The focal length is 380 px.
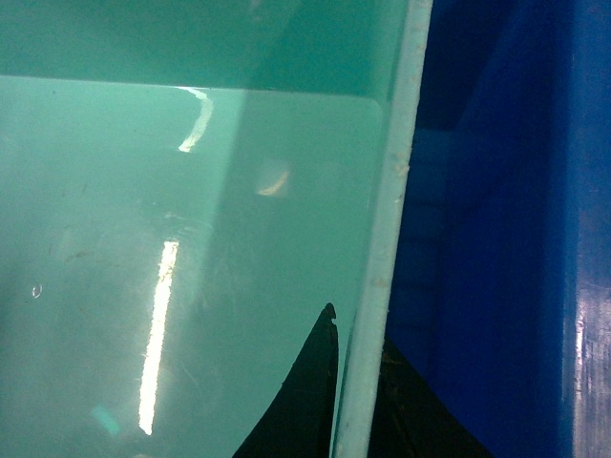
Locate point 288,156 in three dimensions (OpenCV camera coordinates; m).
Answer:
(-0.009, -0.036, 0.165)

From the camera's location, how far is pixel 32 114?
0.598 feet

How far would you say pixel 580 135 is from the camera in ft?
0.364

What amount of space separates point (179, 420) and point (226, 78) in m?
0.146

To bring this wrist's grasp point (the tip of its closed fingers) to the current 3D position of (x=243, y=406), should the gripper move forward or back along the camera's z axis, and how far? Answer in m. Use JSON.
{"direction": "forward", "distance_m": 0.046}

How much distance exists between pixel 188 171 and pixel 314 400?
5.06 inches

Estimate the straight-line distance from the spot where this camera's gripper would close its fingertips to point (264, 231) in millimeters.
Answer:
71

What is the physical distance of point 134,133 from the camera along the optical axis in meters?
0.175

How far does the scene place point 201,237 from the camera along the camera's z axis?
0.163m

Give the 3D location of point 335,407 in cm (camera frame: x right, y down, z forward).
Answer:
(0.5, 3.1, 7.0)

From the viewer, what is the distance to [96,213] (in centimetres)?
17.0

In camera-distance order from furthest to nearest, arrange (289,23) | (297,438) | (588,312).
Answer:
(289,23) > (588,312) > (297,438)

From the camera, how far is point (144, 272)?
0.533ft

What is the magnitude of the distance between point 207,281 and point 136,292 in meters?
0.031

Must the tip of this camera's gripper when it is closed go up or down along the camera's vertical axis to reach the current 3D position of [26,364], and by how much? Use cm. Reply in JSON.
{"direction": "down", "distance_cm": 3.0}

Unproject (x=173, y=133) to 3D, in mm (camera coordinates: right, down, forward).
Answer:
(-62, -48, 173)

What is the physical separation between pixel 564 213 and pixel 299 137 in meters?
0.104

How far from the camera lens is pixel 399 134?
0.221 ft

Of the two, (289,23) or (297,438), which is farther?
(289,23)

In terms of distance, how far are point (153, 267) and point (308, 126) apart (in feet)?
0.297

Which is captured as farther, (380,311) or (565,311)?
(565,311)

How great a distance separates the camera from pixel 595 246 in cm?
10.3

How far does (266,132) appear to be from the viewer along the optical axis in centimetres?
16.9

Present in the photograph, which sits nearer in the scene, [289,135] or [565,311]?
[565,311]

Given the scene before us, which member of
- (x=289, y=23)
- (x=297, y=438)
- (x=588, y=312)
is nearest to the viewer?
(x=297, y=438)

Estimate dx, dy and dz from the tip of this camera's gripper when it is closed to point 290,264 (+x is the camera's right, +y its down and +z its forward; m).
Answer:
(-0.017, -0.012, 0.056)
